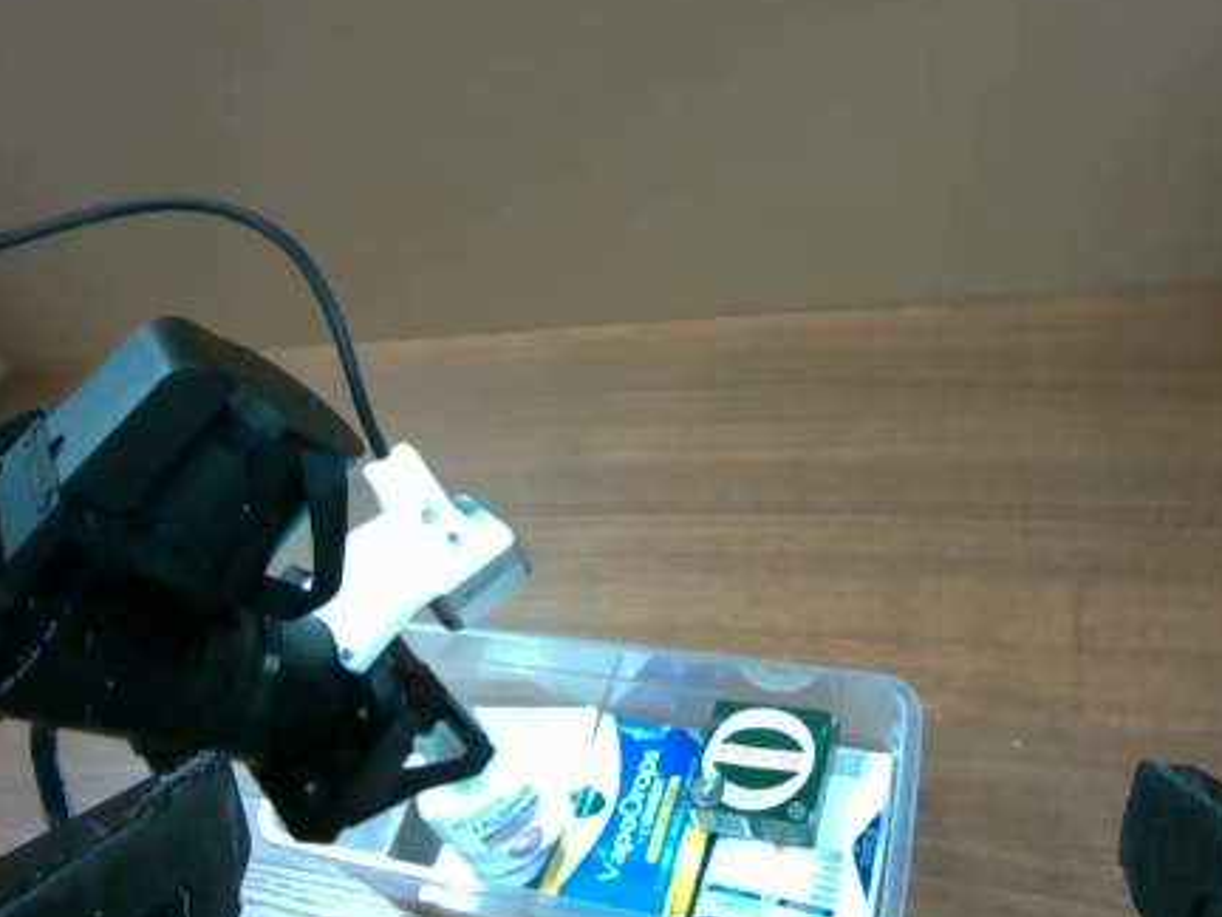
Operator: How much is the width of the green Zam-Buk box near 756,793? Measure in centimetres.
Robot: 5.8 cm
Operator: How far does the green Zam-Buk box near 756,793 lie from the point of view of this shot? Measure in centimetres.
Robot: 43.9 cm
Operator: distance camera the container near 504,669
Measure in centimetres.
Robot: 51.3 cm
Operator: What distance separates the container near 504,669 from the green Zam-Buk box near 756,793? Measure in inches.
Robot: 6.4 in
